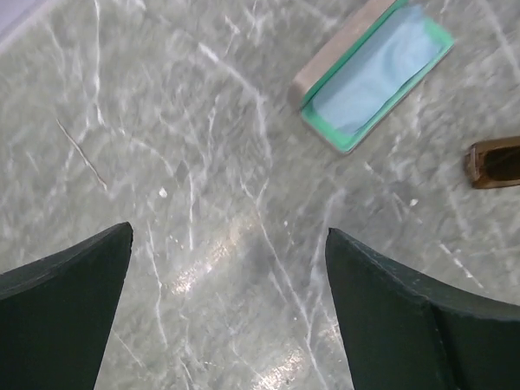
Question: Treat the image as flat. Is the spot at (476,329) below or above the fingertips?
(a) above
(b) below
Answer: b

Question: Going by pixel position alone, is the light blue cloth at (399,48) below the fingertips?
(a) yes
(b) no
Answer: b

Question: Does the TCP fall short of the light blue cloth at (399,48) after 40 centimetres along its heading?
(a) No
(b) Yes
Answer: a

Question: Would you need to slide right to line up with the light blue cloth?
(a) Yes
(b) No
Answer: a

